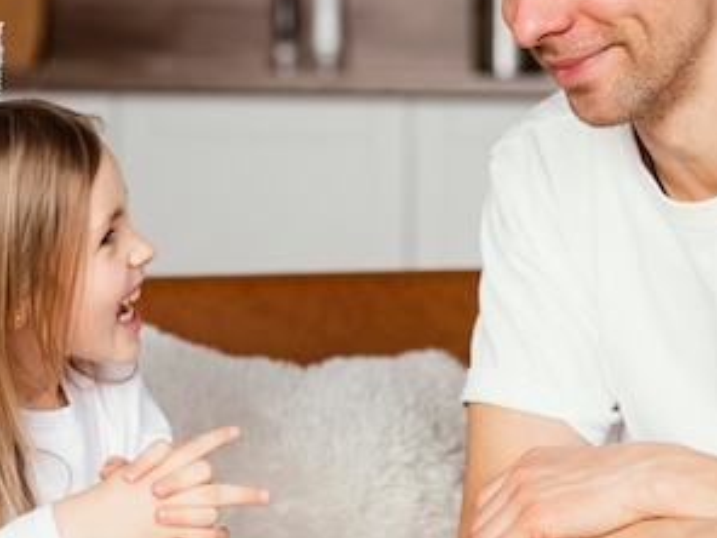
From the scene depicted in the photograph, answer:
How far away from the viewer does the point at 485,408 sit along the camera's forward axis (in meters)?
1.82

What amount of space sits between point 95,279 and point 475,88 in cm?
202

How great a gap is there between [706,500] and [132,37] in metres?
3.05

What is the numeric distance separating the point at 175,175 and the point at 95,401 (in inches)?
76.6

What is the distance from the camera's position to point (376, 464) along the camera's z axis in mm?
2093

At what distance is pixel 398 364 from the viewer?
222cm

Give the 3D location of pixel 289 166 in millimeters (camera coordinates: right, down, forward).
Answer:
(-125, -187, 3849)

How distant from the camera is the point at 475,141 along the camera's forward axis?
3802 millimetres

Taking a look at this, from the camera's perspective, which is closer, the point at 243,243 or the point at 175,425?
the point at 175,425

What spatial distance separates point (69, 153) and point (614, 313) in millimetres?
488

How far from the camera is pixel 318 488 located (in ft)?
6.81

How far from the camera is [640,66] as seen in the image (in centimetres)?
171

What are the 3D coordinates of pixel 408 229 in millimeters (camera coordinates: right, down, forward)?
(90, -73, 3847)

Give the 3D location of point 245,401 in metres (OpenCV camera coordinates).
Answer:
(-0.11, 0.13, 2.15)

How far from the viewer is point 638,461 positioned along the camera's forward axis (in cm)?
163

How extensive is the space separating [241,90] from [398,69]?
52cm

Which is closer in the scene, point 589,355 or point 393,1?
point 589,355

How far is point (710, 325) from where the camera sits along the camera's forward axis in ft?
5.90

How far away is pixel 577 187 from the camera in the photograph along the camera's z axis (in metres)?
1.87

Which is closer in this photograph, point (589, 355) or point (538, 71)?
point (589, 355)

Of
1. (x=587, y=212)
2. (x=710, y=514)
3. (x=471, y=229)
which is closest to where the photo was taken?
(x=710, y=514)

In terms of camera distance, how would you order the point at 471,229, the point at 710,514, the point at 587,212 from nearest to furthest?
the point at 710,514
the point at 587,212
the point at 471,229

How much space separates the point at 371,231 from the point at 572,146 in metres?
1.98
